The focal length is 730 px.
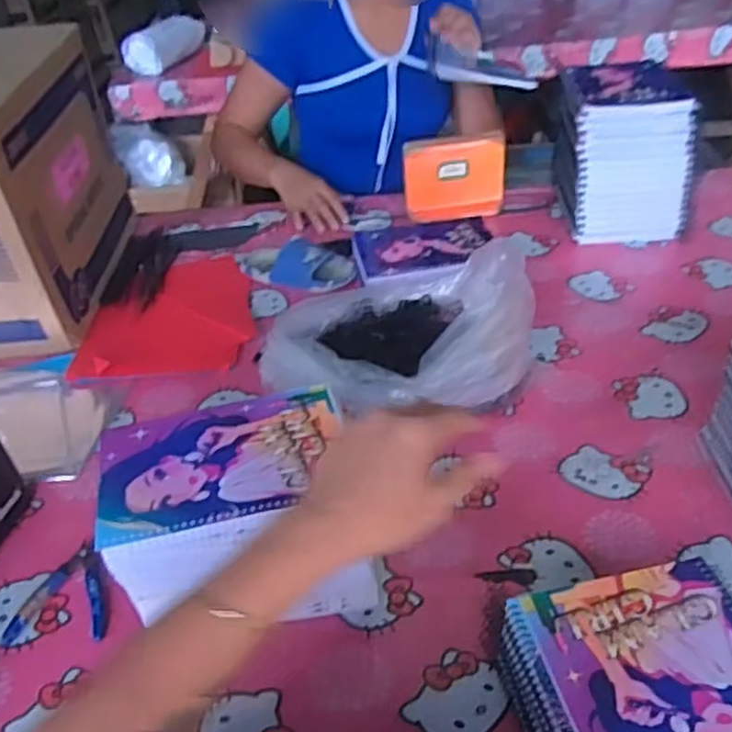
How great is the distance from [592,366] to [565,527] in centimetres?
27.6

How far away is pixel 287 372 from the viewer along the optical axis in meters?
0.827

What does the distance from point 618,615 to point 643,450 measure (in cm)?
30.4

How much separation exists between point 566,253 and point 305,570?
0.883 meters

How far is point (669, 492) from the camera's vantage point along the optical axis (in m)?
0.704

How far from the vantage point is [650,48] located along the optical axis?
219.1 centimetres

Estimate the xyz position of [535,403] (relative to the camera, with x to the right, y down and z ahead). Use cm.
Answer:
(19.7, 4.9, 84.0)

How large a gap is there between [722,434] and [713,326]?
0.880 feet

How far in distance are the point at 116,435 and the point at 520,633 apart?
370mm

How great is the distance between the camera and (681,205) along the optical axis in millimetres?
1135

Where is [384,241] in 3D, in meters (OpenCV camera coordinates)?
(0.029, -0.172, 1.117)

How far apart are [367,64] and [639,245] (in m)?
0.590

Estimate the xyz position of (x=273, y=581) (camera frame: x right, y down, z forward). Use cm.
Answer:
(-4.9, 11.6, 37.3)

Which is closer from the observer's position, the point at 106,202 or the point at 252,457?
the point at 252,457

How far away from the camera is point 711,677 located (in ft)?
1.464

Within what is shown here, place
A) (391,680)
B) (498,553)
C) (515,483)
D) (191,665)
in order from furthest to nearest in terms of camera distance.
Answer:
(515,483) → (498,553) → (391,680) → (191,665)

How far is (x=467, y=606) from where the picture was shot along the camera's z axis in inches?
24.10

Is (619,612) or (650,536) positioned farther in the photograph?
(650,536)

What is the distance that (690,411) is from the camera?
80.7 centimetres

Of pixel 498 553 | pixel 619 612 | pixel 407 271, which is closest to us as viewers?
pixel 619 612

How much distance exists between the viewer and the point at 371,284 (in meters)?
1.039

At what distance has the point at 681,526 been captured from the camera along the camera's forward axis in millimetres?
667

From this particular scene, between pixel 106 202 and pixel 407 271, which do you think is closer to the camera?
pixel 407 271
